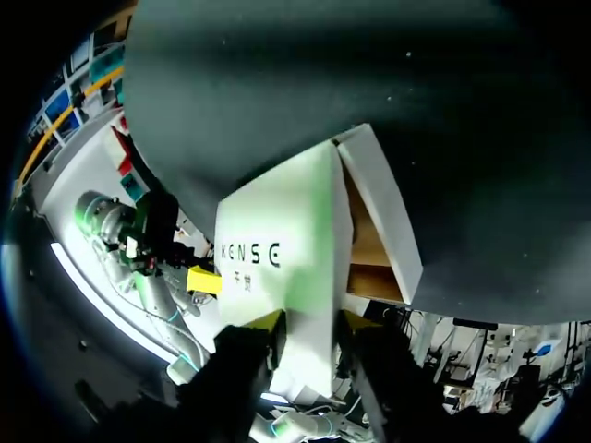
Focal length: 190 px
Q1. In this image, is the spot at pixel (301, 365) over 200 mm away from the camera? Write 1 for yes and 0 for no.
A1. 0

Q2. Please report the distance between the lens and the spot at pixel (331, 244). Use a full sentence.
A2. The depth of the spot at pixel (331, 244) is 94 mm.

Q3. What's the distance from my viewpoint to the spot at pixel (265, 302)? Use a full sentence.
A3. Seen from the camera, the spot at pixel (265, 302) lies at a depth of 144 mm.

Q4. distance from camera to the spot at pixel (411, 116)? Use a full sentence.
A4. By my estimate, the spot at pixel (411, 116) is 81 mm from the camera.

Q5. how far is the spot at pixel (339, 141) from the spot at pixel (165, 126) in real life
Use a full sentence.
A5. The spot at pixel (339, 141) lies at a distance from the spot at pixel (165, 126) of about 332 mm.

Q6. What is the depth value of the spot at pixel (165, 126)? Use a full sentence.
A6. The distance between the camera and the spot at pixel (165, 126) comes out to 229 mm.

